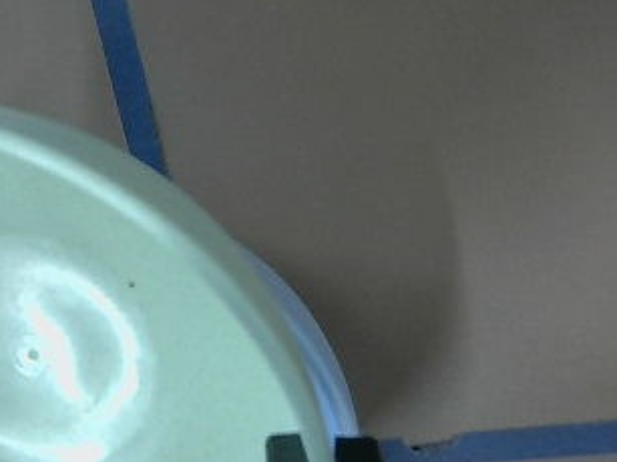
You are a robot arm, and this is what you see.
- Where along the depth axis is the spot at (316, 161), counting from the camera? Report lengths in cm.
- About 25.2 centimetres
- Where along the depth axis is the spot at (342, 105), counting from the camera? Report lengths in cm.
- About 24.6 centimetres
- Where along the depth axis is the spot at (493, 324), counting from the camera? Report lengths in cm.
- About 25.8 centimetres
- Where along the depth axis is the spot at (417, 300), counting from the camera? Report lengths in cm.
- About 25.9 centimetres
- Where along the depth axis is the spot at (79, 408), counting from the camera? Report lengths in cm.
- About 20.7 centimetres
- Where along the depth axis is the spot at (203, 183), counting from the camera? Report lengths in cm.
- About 25.9 centimetres
